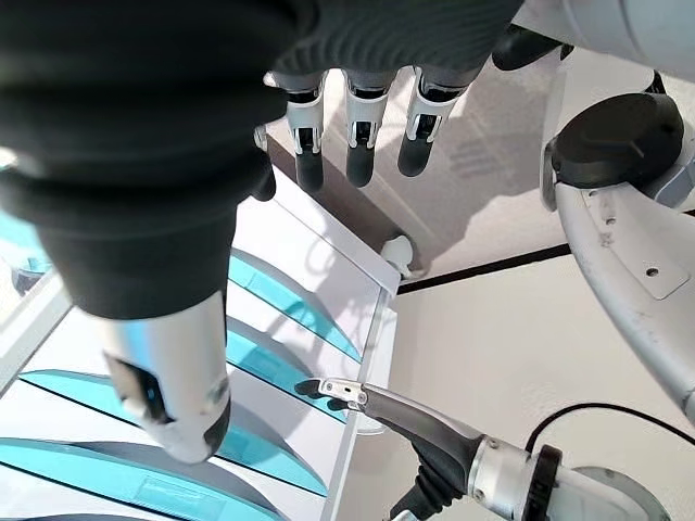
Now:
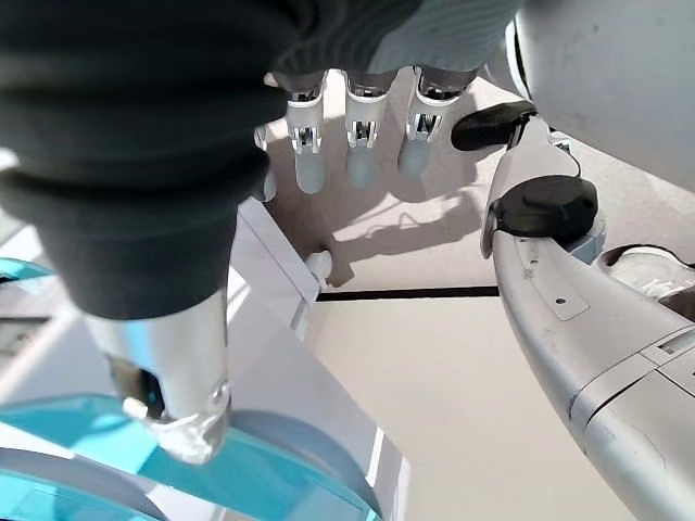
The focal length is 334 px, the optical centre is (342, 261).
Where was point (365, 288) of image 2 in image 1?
[452, 268]
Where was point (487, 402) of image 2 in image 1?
[620, 374]
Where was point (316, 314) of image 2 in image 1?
[407, 304]
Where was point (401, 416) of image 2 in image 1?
[511, 400]
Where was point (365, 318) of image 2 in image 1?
[458, 300]
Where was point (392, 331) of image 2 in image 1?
[490, 309]
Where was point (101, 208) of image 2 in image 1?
on the gripper
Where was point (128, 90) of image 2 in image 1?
on the gripper
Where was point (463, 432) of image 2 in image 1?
[592, 413]
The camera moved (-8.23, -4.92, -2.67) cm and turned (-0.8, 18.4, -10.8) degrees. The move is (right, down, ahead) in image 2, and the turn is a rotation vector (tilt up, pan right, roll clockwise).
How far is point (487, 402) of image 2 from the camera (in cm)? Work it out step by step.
Same point in image 1: (620, 374)
Lens distortion: small
Corrected for the turn = (620, 374) rotated by (0.8, -18.4, 10.8) degrees = (453, 383)
Shift in x = 453 - 487 = -34 px
Pixels from centre = 453 - 342 = 111 px
Depth = (focal length * move right - pixels from centre * move ahead) / shift = (334 * (-8.23) - 111 * (-2.67)) / (-34) = (-2748.82 - (-296.37)) / (-34) = -2452.45 / (-34) = 72.1 cm
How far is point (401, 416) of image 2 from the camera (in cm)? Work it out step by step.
Same point in image 1: (511, 400)
Lens distortion: small
Corrected for the turn = (511, 400) rotated by (0.8, -18.4, 10.8) degrees = (367, 400)
Shift in x = 367 - 401 = -34 px
Pixels from centre = 367 - 342 = 25 px
Depth = (focal length * move right - pixels from centre * move ahead) / shift = (334 * (-8.23) - 25 * (-2.67)) / (-34) = (-2748.82 - (-66.75)) / (-34) = -2682.07 / (-34) = 78.9 cm
